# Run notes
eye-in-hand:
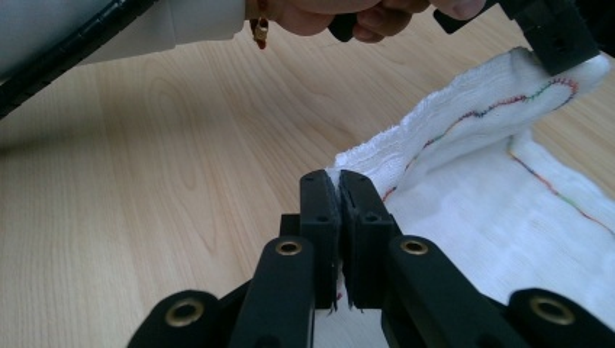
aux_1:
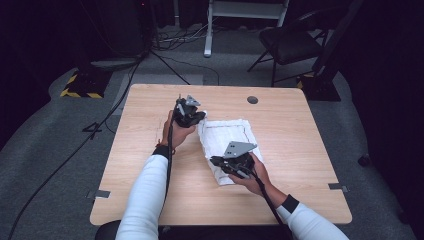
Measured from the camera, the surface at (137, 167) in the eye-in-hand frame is 216 millimeters away.
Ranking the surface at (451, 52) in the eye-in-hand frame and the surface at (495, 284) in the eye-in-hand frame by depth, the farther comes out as the surface at (451, 52) in the eye-in-hand frame.
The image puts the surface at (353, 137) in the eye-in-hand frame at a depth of 249 millimeters.
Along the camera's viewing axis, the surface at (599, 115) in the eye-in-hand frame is 293 millimeters out.
